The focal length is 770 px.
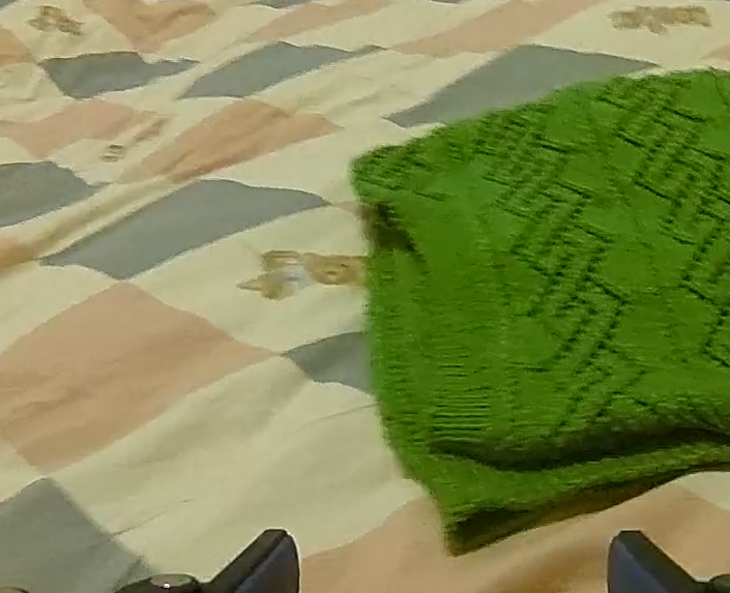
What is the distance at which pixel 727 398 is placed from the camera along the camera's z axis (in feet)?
0.839

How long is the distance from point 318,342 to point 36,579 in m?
0.179

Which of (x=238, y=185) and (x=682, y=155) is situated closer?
(x=682, y=155)

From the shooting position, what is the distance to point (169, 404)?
1.215ft

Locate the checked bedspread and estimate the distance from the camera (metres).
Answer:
(75, 277), 0.484 metres

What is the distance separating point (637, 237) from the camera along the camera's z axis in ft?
1.100

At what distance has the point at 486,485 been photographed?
10.76 inches

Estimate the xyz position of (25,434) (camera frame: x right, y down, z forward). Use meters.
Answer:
(-0.187, 0.071, 0.386)

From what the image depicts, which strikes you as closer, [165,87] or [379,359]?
[379,359]

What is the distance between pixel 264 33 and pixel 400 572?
68.2 cm

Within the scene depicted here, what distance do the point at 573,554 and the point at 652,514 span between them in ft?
0.104

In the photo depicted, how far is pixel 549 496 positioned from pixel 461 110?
0.349 metres

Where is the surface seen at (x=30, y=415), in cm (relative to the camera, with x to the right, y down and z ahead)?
(-18.7, 6.2, 39.3)

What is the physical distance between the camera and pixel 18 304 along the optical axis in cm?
48.0

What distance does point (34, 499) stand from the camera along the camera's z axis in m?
0.349

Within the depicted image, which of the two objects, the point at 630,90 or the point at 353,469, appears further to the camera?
the point at 630,90

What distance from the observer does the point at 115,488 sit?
1.114 ft

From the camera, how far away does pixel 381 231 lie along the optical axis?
1.392 ft
